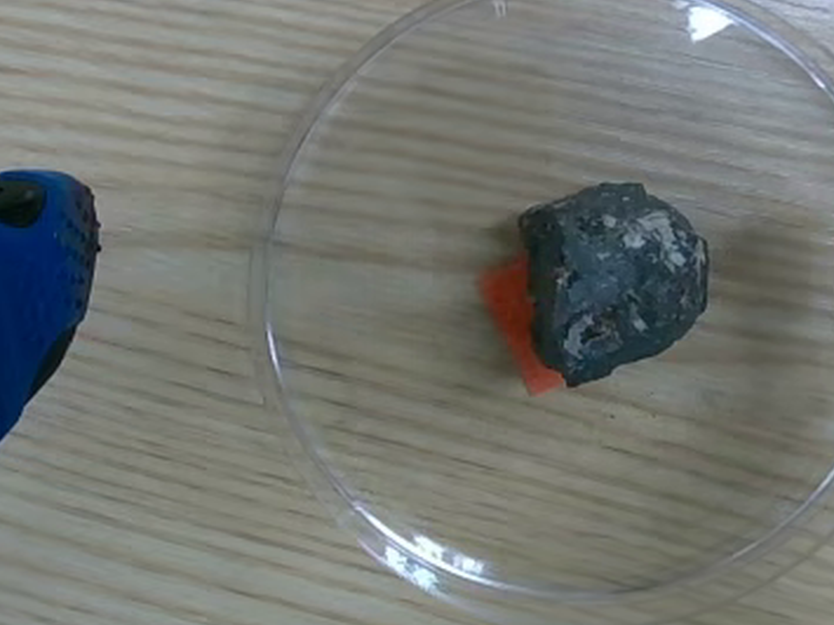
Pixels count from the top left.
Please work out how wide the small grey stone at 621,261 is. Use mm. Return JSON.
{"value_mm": 25}

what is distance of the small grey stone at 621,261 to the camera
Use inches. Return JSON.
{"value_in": 4.7}

